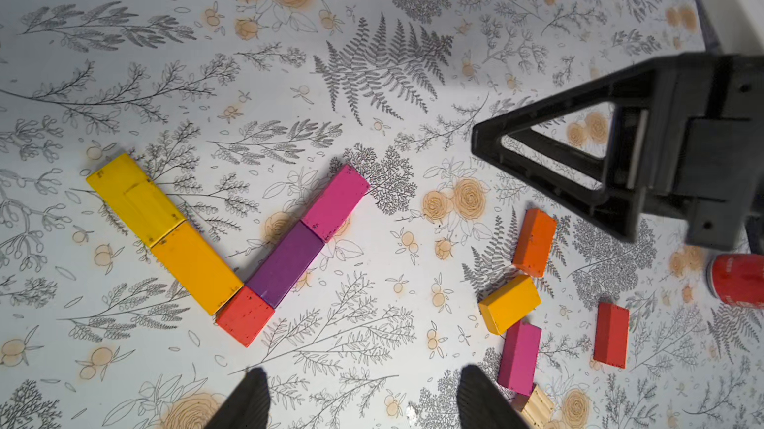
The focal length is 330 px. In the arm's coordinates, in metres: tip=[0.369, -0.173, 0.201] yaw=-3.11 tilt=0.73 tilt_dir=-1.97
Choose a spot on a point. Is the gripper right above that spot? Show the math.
Point: pixel (245, 316)
Spot straight below the gripper: (281, 306)
Error right in the picture ≈ -0.025 m
Error up in the picture ≈ -0.006 m
Picture right, in the arm's axes = (cos(yaw), sin(yaw)) = (cos(-3.11), sin(-3.11)) = (-1.000, -0.032)
Picture up, in the arm's axes = (-sin(yaw), cos(yaw)) = (0.032, -1.000)
Move = error right × picture right + error up × picture up = -0.025 × (-1.000, -0.032) + (-0.006) × (0.032, -1.000) = (0.025, 0.007) m
New position = tip + move = (0.369, -0.173) + (0.025, 0.007) = (0.394, -0.166) m
Length of the move = √(0.025² + 0.007²) = 0.026 m
Lined up (within 0.02 m)? 0.026 ≥ 0.02, so no
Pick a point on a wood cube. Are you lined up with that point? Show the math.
Wood cube: pixel (537, 408)
Spot straight below the gripper: (281, 306)
Error right in the picture ≈ 0.243 m
Error up in the picture ≈ -0.099 m
Picture right, in the arm's axes = (cos(yaw), sin(yaw)) = (cos(-3.11), sin(-3.11)) = (-1.000, -0.032)
Picture up, in the arm's axes = (-sin(yaw), cos(yaw)) = (0.032, -1.000)
Move = error right × picture right + error up × picture up = 0.243 × (-1.000, -0.032) + (-0.099) × (0.032, -1.000) = (-0.246, 0.091) m
New position = tip + move = (0.369, -0.173) + (-0.246, 0.091) = (0.123, -0.082) m
Length of the move = √((-0.246)² + 0.091²) = 0.262 m
Lined up (within 0.02 m)? 0.262 ≥ 0.02, so no
